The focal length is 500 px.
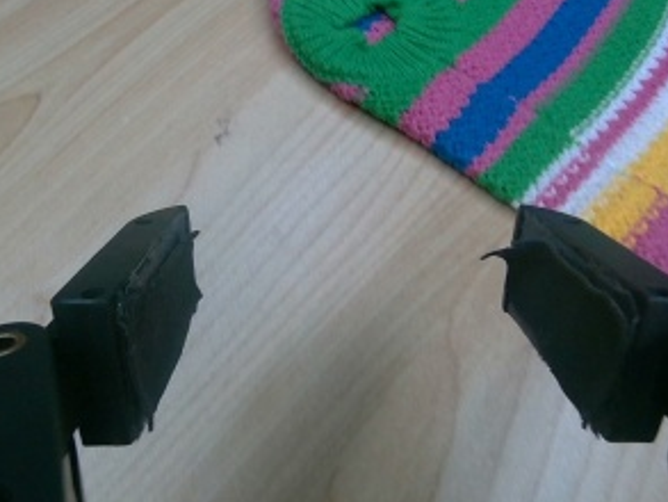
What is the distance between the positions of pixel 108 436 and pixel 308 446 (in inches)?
2.56

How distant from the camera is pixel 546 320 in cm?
8.8

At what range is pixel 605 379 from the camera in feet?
0.24

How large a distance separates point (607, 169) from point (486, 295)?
0.193ft

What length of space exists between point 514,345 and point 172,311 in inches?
3.79

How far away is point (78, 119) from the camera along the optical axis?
0.17 metres

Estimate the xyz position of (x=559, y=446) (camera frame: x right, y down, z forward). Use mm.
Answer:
(59, 51, 131)

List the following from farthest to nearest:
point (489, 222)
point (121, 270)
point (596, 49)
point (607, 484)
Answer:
point (596, 49) > point (489, 222) > point (607, 484) > point (121, 270)

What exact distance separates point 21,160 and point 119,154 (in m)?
0.03

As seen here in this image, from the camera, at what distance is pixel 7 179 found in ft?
0.51

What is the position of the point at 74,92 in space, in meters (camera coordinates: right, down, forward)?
(-0.093, -0.057, 0.171)

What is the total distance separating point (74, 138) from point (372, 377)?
0.13 meters

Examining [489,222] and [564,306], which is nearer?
[564,306]

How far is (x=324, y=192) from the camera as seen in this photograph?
158 mm

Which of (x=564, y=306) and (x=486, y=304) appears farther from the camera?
(x=486, y=304)

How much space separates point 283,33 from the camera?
7.00 inches

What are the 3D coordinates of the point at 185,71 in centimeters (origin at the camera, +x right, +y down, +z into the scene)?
(-5.4, -6.5, 17.6)

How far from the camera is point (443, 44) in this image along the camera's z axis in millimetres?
176

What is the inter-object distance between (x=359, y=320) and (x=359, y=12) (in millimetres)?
117

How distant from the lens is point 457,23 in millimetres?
181

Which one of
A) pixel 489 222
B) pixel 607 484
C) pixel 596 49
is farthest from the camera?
pixel 596 49

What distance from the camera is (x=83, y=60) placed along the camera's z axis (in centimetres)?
17.6

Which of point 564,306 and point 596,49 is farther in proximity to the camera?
point 596,49
